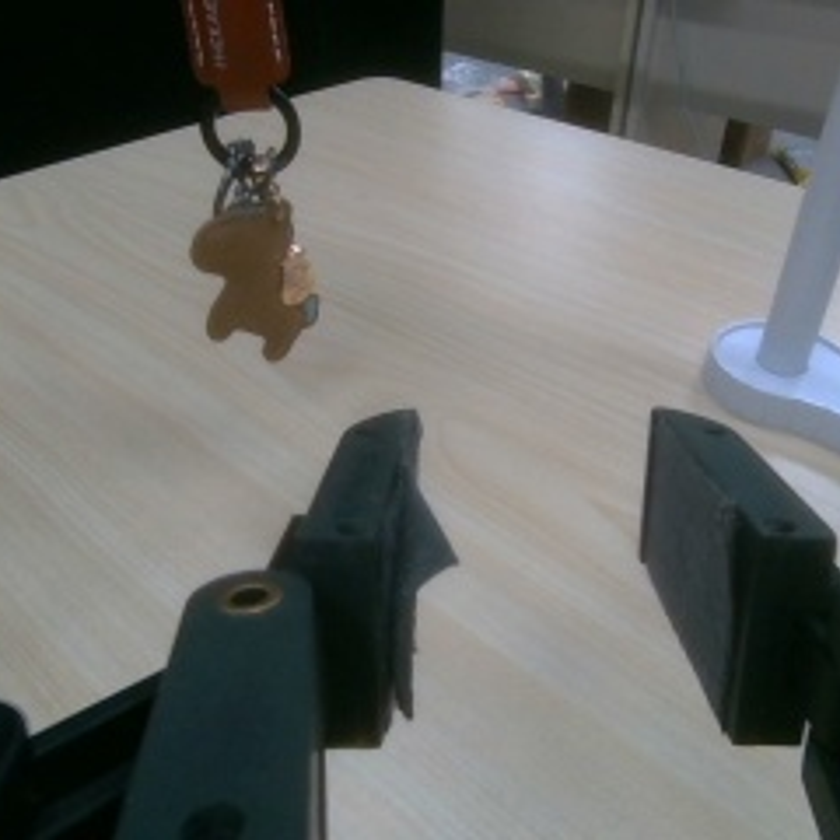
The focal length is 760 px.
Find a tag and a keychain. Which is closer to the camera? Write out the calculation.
Tag: pixel (250, 50), depth ≈ 19.6 cm
Keychain: pixel (246, 250), depth ≈ 21.9 cm
Comparison: 19.6 < 21.9
Closer: tag
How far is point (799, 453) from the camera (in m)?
0.283
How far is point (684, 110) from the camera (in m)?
1.593
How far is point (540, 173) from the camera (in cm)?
49.5
